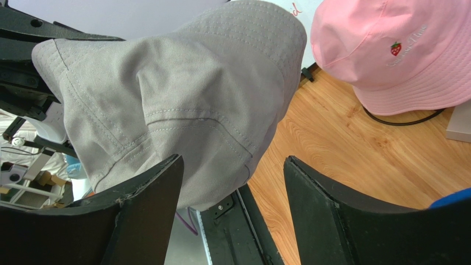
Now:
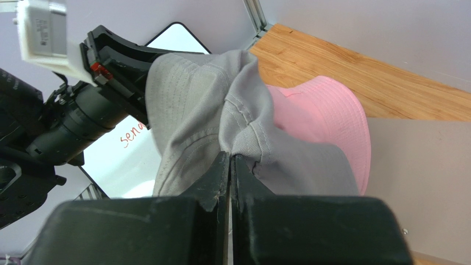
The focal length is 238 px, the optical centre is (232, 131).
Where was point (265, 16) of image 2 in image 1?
out of view
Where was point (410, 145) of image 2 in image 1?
out of view
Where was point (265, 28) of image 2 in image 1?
out of view
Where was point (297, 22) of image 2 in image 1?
out of view
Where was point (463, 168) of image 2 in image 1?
out of view
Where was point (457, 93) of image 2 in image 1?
out of view
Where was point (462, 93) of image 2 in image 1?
out of view
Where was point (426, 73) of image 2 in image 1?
out of view
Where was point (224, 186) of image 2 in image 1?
on the gripper
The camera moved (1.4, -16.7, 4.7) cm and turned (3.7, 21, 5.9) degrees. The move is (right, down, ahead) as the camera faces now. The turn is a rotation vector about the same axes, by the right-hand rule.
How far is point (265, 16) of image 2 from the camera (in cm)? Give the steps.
Match in image 1: out of view, so can't triangulate
Depth ≈ 73.8 cm
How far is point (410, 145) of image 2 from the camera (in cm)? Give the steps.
Match in image 1: out of view, so can't triangulate
Depth ≈ 42.4 cm
